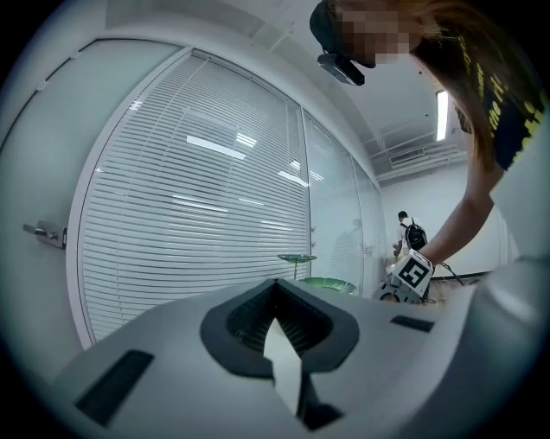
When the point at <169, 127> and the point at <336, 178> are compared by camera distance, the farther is the point at <336, 178>.
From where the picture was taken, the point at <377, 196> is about 2489 mm away.
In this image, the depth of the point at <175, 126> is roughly 404 mm.
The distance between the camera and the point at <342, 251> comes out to 1062 mm.
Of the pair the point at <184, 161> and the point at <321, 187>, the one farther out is the point at <321, 187>.
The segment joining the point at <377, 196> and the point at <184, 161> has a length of 3392 mm.
